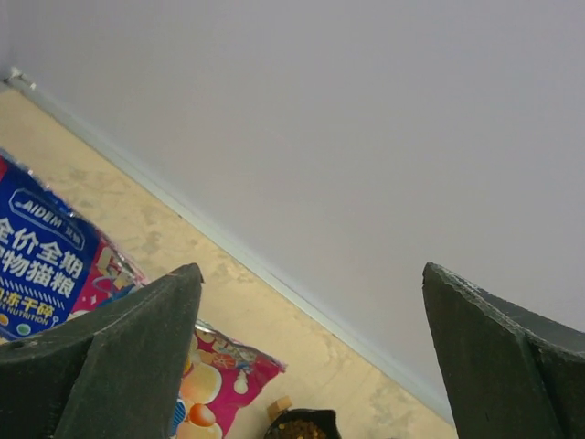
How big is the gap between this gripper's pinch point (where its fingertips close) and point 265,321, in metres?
0.544

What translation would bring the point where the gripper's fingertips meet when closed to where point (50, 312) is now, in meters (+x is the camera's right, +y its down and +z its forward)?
(-0.231, 0.058, 0.230)

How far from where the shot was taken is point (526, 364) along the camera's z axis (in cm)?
7.3

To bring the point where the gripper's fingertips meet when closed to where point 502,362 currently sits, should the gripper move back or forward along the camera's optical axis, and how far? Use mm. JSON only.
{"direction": "back", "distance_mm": 64}

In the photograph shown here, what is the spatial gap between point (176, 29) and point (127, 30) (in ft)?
0.318

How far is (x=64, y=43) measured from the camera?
2.278ft

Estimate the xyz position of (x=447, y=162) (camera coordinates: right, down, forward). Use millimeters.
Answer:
(195, -72, 489)

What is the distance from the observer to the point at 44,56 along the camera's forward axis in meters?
0.734

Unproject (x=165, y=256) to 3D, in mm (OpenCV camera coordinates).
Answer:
(-209, 62, 670)

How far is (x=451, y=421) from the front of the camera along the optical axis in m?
0.696

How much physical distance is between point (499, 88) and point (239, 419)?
1.771 ft

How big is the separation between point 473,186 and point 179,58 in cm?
45.4

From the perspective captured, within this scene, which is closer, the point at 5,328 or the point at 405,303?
the point at 5,328

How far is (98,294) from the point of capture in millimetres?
361

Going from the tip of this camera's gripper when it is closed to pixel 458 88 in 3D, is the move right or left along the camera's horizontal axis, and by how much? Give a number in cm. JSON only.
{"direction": "right", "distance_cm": 18.2}

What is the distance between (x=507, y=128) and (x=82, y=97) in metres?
0.706

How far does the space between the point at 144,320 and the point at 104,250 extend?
26.8 centimetres

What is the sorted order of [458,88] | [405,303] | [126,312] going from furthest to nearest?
[405,303] > [458,88] > [126,312]

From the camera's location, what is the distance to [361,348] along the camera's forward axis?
0.711m

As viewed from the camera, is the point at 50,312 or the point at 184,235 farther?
the point at 184,235

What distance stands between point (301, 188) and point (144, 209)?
0.948 feet

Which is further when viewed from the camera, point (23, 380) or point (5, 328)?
point (5, 328)

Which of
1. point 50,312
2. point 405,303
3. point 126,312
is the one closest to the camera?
point 126,312

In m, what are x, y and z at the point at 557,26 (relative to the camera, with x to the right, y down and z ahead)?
(0.257, -0.188, 0.370)

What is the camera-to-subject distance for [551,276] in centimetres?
49.8

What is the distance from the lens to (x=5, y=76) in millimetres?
787

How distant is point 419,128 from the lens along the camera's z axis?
1.588 feet
